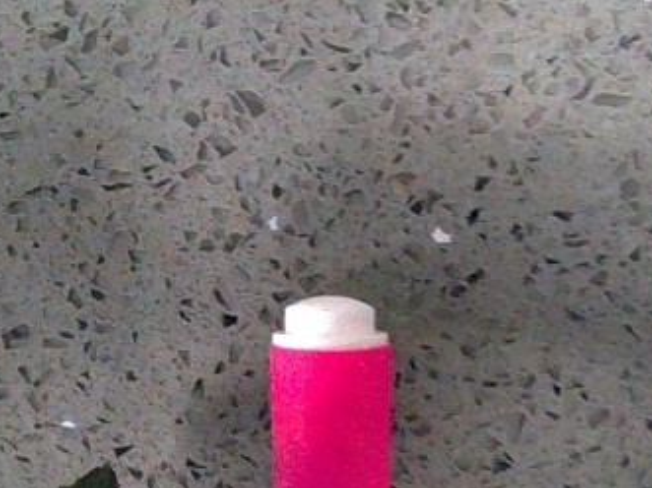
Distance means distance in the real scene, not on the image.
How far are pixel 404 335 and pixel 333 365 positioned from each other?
0.015 meters

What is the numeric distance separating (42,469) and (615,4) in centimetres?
10.4

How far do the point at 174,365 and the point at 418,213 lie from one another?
1.61 inches

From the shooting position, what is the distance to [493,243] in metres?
0.107

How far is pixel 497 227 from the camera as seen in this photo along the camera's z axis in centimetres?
10.7

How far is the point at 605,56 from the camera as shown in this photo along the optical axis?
0.105 m

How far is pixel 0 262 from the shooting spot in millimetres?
116

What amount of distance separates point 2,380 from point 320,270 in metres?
0.050

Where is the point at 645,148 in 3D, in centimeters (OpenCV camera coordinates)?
(4.3, -1.3, 10.4)

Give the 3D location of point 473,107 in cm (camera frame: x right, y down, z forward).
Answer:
(2.0, -1.8, 10.8)

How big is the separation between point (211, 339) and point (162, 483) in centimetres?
2.2

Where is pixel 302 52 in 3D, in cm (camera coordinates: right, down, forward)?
(-0.3, -2.6, 11.1)

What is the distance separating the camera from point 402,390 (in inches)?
4.25

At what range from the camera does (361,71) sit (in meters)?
0.110

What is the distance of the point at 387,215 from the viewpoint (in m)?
0.109

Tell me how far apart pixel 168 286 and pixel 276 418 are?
0.084ft

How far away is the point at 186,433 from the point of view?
4.41 inches

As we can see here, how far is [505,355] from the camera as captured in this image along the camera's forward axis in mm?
106
